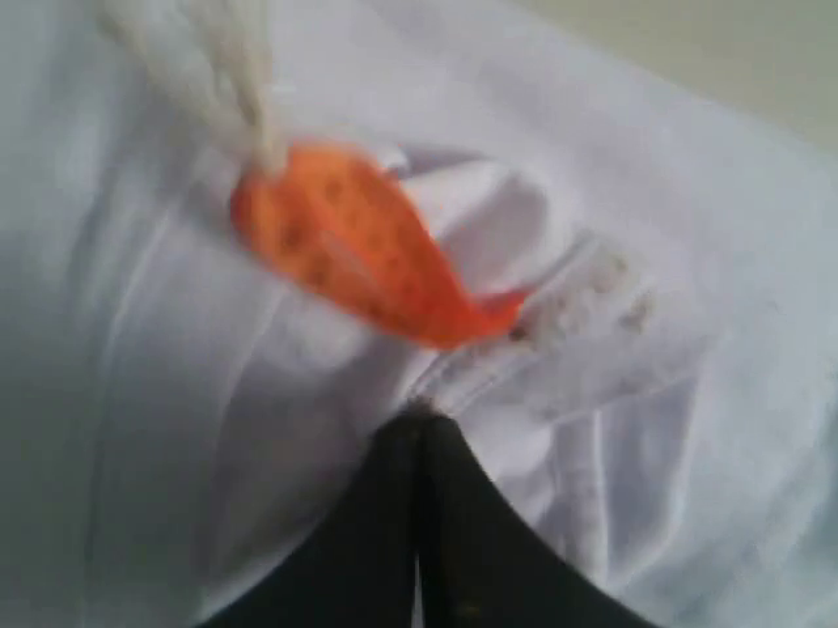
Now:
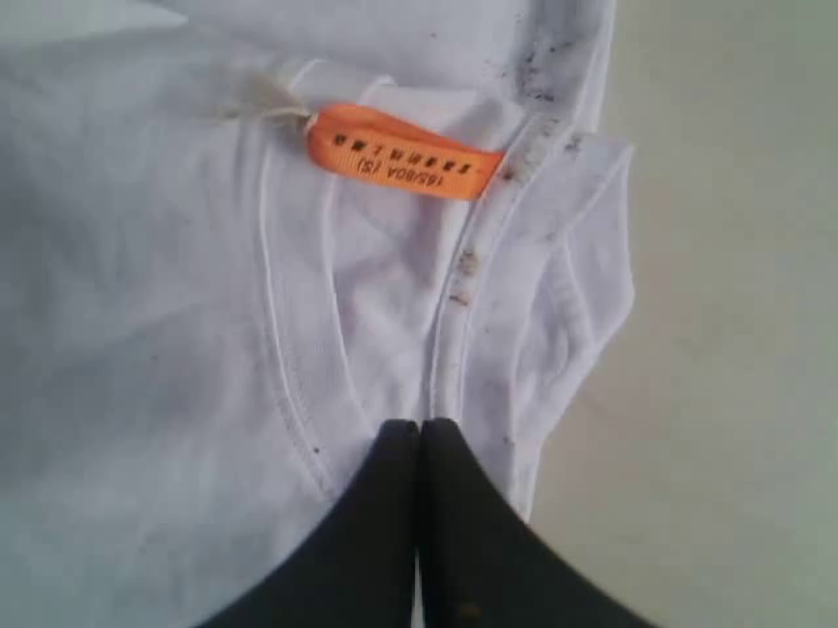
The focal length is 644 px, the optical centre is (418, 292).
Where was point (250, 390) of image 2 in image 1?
out of view
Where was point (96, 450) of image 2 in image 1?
out of view
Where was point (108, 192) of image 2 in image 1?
out of view
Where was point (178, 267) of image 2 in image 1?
out of view
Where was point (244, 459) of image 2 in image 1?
out of view
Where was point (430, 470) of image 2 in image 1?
on the gripper
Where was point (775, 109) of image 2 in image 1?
out of view
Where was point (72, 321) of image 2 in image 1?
out of view
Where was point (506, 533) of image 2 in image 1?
on the gripper
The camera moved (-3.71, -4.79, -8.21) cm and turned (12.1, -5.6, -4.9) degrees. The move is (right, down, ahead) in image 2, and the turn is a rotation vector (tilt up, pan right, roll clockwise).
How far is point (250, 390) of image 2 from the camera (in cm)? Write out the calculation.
Same point in image 1: out of view, so can't triangulate
Estimated depth: about 20.6 cm
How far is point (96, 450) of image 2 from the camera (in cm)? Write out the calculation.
Same point in image 1: out of view, so can't triangulate
Estimated depth: about 20.4 cm
